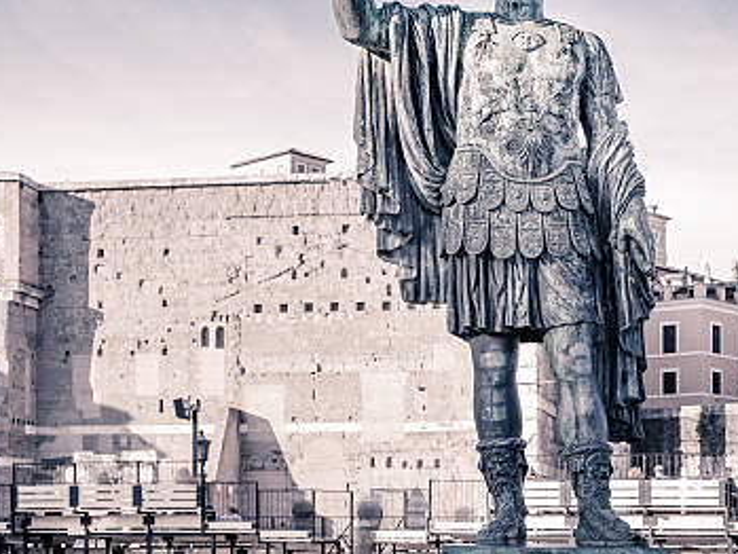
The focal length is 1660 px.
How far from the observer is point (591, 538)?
5391mm

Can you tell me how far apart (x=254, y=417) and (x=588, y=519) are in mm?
41252

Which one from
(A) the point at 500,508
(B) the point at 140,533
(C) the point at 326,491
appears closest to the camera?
(A) the point at 500,508

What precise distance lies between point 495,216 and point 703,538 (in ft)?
59.6

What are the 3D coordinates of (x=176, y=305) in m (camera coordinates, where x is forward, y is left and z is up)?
(47.16, 5.44, -0.80)

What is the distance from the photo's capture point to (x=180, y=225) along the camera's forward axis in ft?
157

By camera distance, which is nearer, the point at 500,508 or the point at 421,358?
the point at 500,508

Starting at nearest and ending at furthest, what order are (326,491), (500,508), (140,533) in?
(500,508), (140,533), (326,491)

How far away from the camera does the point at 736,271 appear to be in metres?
70.4

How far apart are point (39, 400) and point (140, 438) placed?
3.31m

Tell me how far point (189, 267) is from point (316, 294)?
12.4ft

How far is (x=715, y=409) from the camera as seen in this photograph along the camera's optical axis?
46.2 m

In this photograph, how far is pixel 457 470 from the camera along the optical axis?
145 feet

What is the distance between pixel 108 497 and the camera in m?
26.2

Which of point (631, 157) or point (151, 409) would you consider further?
point (151, 409)

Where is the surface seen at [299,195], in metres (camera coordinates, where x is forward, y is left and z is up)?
(46.81, 1.96, 2.29)

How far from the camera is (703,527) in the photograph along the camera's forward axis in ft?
72.7

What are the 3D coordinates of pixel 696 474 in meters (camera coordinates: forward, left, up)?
(44.98, -8.87, -5.35)

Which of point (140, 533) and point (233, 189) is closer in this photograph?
point (140, 533)

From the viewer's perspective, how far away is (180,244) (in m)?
47.6

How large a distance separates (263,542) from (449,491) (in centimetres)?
1819

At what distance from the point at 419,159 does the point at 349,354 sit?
4030 centimetres

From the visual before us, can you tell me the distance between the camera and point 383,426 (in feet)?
150
